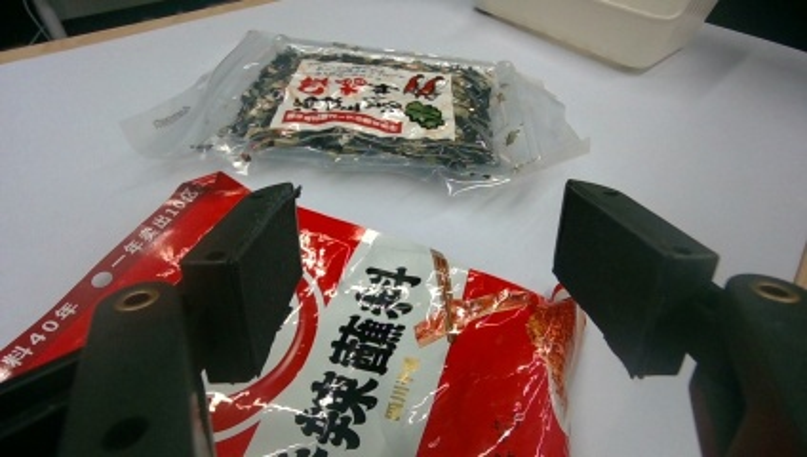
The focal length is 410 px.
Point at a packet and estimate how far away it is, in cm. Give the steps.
Location: (425, 117)
Endpoints: (179, 95), (575, 134)
Size in the image = sqrt((575 - 179)^2 + (134 - 95)^2) = 398 px
True size: about 27.5 cm
Distance = focal length * true size / size in the image = 410 * 27.5 / 398 = 28.3 cm
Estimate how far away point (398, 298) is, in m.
0.188
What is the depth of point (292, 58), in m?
0.331
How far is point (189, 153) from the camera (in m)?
0.242
